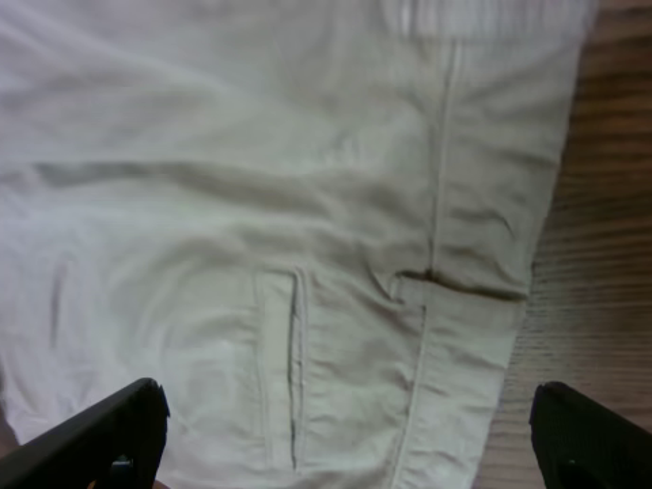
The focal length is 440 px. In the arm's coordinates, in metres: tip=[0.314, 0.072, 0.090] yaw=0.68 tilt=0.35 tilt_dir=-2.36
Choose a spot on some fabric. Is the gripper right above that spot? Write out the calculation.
Fabric: at (235, 181)
Going straight down, the gripper lands at: (433, 226)
Gap right in the picture ≈ -0.091 m
Gap up in the picture ≈ 0.009 m
Picture right, in the arm's axes = (cos(yaw), sin(yaw)) = (cos(0.68), sin(0.68)) = (0.778, 0.629)
Picture up, in the arm's axes = (-sin(yaw), cos(yaw)) = (-0.629, 0.778)
Move = gap right × picture right + gap up × picture up = -0.091 × (0.778, 0.629) + 0.009 × (-0.629, 0.778) = (-0.076, -0.050) m
Target = tip + move = (0.314, 0.072) + (-0.076, -0.050) = (0.238, 0.022) m
Length of the move = √((-0.076)² + (-0.050)²) = 0.091 m
Lined up (within 0.02 m)? 0.091 ≥ 0.02, so no
